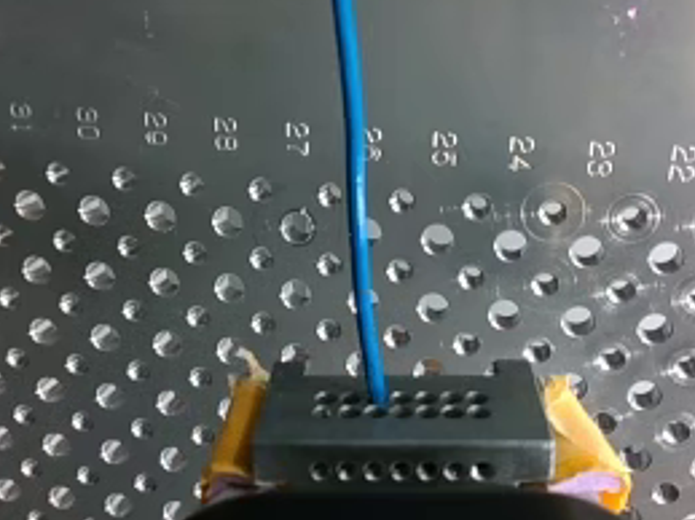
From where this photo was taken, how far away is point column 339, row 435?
10.4 centimetres
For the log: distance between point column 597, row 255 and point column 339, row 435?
12.9 centimetres
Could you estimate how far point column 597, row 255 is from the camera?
21.2 centimetres
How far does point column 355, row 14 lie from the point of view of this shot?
20.7 centimetres
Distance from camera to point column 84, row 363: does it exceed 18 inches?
no
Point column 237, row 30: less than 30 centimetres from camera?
yes
